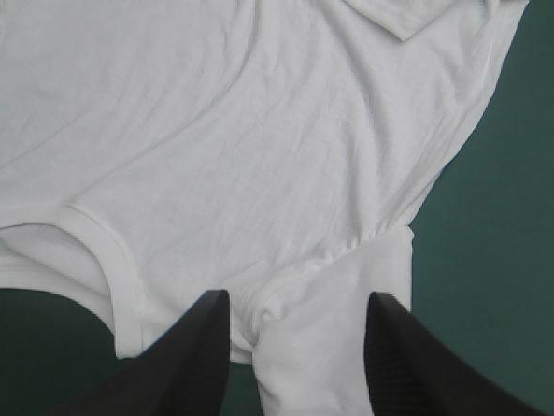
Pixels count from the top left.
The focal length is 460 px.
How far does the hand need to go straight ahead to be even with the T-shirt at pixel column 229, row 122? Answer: 11.1 in
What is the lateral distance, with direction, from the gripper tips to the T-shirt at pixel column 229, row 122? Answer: 2.2 in to the left
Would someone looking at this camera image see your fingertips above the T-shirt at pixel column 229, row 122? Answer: no
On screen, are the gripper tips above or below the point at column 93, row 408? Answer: above
